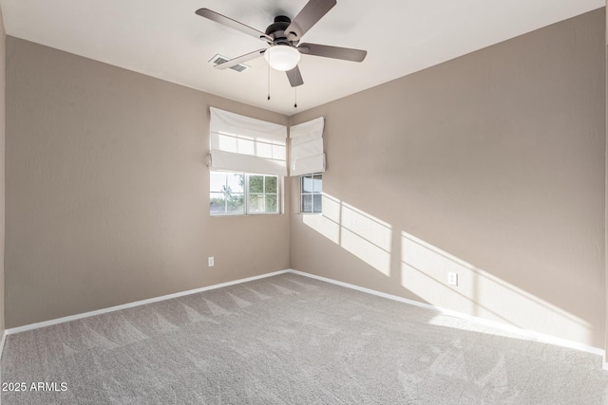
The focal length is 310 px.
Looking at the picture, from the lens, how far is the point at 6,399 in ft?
5.92

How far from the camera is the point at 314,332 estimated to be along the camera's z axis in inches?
107

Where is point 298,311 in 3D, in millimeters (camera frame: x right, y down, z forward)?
(-55, 1150, 3244)

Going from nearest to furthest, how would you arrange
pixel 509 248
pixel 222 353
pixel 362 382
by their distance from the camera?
pixel 362 382 → pixel 222 353 → pixel 509 248

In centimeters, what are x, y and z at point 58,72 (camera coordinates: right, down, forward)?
(-236, -125, 296)

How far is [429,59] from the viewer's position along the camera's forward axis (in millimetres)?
3176

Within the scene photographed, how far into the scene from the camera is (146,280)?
351 cm

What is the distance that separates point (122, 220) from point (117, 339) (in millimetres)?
1277

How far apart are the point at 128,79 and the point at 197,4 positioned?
1.56 m

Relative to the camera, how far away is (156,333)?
2.71m

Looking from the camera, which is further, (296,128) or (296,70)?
(296,128)

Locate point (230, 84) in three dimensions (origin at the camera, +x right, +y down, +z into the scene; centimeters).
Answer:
(-91, -146, 381)

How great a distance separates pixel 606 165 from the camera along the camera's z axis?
216cm

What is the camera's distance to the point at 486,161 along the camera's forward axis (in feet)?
9.57

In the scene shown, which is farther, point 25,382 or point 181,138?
point 181,138

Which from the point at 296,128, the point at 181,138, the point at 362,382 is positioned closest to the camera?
the point at 362,382

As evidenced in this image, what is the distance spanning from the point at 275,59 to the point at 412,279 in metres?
2.68

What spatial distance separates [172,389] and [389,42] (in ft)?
10.6

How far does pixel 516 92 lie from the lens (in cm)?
274

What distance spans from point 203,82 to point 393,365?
358 cm

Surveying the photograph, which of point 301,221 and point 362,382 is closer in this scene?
point 362,382

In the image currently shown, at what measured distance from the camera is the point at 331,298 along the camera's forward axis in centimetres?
368

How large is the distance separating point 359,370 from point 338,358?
21 centimetres
